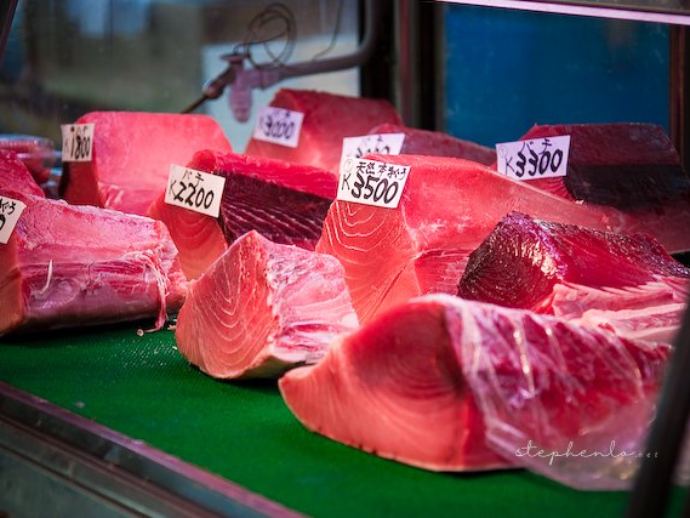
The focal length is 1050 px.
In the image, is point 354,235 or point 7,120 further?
point 7,120

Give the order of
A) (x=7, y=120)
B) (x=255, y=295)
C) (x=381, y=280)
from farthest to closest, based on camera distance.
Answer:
(x=7, y=120), (x=381, y=280), (x=255, y=295)

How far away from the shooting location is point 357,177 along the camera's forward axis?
10.5 feet

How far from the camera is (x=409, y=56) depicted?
6245 mm

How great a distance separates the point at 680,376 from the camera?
1.25 meters

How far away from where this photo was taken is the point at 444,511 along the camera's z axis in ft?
5.73

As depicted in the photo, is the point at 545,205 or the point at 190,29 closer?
the point at 545,205

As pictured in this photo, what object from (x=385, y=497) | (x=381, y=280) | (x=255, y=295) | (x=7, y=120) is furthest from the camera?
(x=7, y=120)

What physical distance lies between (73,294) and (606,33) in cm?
333

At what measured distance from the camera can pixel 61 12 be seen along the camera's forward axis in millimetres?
5930

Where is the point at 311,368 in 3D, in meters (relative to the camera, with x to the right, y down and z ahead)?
(-0.07, 0.23, 2.25)

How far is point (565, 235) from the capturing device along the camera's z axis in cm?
269

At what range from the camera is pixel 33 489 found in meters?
2.19

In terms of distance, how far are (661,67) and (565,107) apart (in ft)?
2.11

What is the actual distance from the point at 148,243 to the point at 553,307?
1.51 meters

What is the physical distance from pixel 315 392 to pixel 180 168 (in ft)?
6.20

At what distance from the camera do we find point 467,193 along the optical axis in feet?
10.7

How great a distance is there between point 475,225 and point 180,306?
3.39 ft

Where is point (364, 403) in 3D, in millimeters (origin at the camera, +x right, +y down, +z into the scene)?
(39, 287, 2090)

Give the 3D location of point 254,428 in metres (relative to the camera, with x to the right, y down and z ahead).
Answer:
(-0.20, 0.36, 2.25)

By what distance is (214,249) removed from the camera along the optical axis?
3741 mm

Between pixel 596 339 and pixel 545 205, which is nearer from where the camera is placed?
pixel 596 339

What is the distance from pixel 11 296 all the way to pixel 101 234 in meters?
0.37
